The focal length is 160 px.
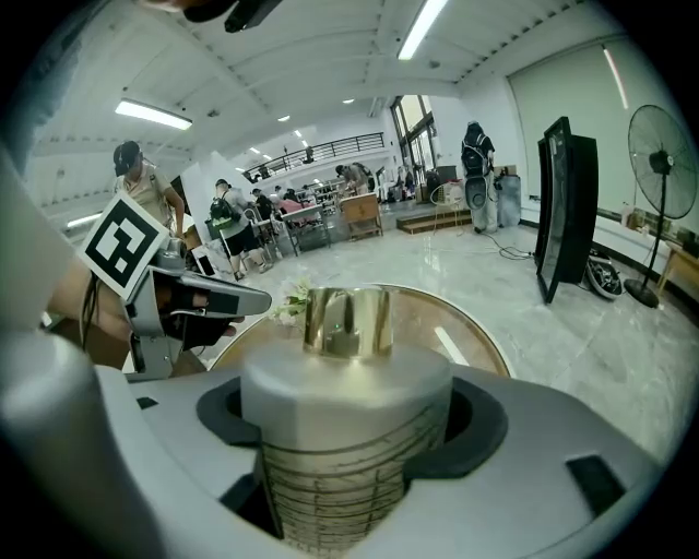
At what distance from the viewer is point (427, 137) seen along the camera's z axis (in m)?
3.414

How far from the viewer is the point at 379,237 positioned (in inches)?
100.69

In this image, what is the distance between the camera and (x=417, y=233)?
234.9 centimetres

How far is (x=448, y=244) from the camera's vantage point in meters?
1.728

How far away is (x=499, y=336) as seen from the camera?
23.78 inches

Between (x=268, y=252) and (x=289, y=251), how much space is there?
0.400 meters

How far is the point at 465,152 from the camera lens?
1428mm

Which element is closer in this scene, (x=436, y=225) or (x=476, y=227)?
(x=476, y=227)

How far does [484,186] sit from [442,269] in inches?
54.22

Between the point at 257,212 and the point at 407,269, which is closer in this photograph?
the point at 407,269

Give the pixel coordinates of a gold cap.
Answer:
(346,320)

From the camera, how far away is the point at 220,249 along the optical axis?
2693mm

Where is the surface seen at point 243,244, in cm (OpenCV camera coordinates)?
(-159.7, -55.9, 220.6)

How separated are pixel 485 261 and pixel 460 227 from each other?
130.0 cm

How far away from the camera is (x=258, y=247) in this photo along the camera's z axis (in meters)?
2.320

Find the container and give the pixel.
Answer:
(344,460)

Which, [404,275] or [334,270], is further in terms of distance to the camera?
[334,270]

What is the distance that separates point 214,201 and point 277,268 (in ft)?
4.268

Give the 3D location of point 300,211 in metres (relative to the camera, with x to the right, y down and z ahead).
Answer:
(-0.762, -1.104, 2.436)
